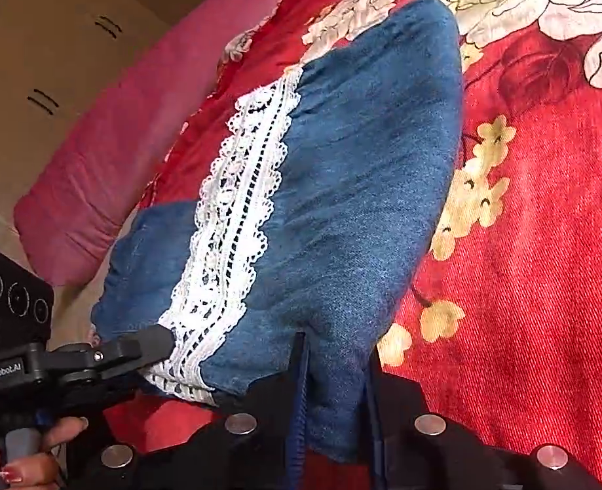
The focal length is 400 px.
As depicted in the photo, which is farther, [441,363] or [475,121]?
[475,121]

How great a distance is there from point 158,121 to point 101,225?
243 mm

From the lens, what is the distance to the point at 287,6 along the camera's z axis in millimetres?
625

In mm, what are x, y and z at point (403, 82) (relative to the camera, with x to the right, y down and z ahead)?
(47, -76, 173)

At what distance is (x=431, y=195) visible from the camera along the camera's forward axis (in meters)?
0.14

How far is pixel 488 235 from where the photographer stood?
5.01 inches

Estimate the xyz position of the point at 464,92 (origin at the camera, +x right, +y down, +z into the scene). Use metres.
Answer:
(0.075, -0.072, 0.167)

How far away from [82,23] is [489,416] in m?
3.15

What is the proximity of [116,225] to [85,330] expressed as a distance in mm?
259

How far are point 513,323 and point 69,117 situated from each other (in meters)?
2.74

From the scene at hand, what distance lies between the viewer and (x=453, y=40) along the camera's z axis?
6.47 inches

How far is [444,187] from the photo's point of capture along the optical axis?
14.4 centimetres

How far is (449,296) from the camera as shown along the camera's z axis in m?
0.13

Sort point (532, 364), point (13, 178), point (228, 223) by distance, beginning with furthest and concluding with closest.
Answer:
point (13, 178) > point (228, 223) > point (532, 364)

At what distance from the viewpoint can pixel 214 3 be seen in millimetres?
767

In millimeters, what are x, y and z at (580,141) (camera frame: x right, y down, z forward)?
(97, -37, 112)

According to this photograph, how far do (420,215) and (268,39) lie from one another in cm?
57.1

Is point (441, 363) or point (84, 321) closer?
point (441, 363)

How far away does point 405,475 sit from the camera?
69 millimetres

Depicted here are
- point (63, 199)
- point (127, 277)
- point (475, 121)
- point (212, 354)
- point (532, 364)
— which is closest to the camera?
point (532, 364)

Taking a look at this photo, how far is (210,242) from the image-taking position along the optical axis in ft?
0.76

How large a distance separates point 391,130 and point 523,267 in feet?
0.28
